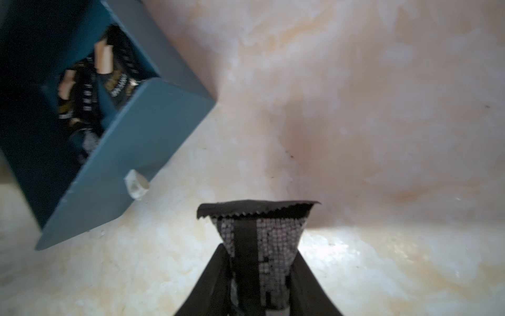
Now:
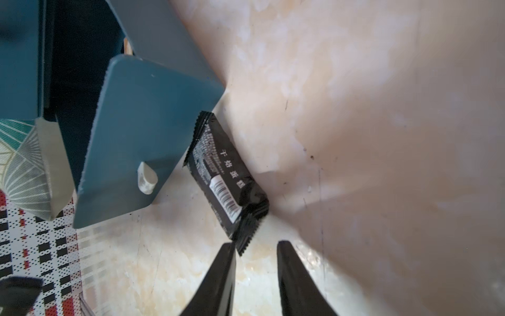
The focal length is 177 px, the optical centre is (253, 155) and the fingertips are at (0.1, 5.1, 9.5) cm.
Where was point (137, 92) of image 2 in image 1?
[154, 108]
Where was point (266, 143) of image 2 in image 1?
[255, 147]
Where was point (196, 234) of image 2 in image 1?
[184, 235]
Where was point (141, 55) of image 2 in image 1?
[166, 79]
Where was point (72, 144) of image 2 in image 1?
[16, 158]
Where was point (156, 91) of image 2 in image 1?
[168, 106]
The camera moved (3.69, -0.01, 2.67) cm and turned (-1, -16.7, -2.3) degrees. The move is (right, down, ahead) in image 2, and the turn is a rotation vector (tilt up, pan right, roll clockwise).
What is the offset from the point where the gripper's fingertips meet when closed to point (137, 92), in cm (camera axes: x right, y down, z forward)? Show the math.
In image 1: (154, 108)
Lens distortion: small
Corrected for the turn = (154, 108) rotated by (1, 16.7, 2.3) degrees = (215, 107)
Parallax in x = 215 - 137 = 78 px
Pixels from centre = 215 - 253 = -38 px
Depth = (focal length * move right - pixels from centre * move ahead) / parallax = (177 * 3.69 - (-38) * 2.67) / 78 = (653.13 - (-101.46)) / 78 = 754.59 / 78 = 9.7 cm
Right of the camera ~ -6.3 cm
Down from the camera ~ -3.2 cm
Offset = (right, down, depth) - fingertips = (-6.3, -3.2, 9.7) - (0.1, 5.1, 9.5) = (-6.4, -8.3, 0.2) cm
Is that point where the fingertips would close? no
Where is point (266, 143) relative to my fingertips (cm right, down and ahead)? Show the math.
In image 1: (255, 147)
Lens distortion: small
Corrected for the turn = (255, 147) rotated by (1, 16.7, 2.3) degrees = (309, 145)
Parallax in x = 309 - 266 = 43 px
Pixels from centre = 309 - 253 = 56 px
Depth = (focal length * move right - pixels from centre * move ahead) / parallax = (177 * 3.69 - 56 * 2.67) / 43 = (653.13 - 149.52) / 43 = 503.61 / 43 = 11.7 cm
Right of the camera = (x - centre x) * depth / focal length = (266 - 253) * 11.7 / 177 = 0.9 cm
Down from the camera = (y - centre y) * depth / focal length = (143 - 155) * 11.7 / 177 = -0.8 cm
Offset = (right, down, depth) - fingertips = (0.9, -0.8, 11.7) - (0.1, 5.1, 9.5) = (0.8, -5.9, 2.2) cm
Is that point where the fingertips would close? no
